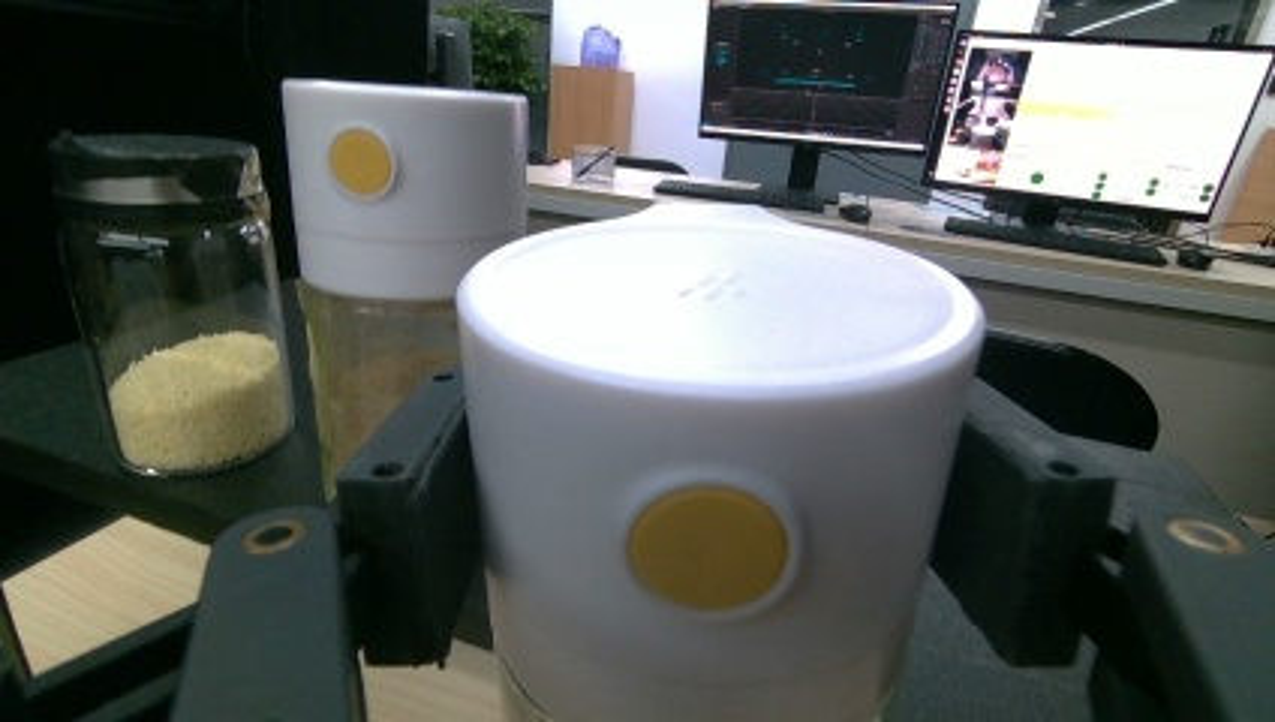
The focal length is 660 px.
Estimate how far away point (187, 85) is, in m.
1.283
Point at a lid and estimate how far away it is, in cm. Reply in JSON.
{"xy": [723, 452], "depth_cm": 5.8}
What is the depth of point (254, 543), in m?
0.064
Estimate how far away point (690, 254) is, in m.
0.085
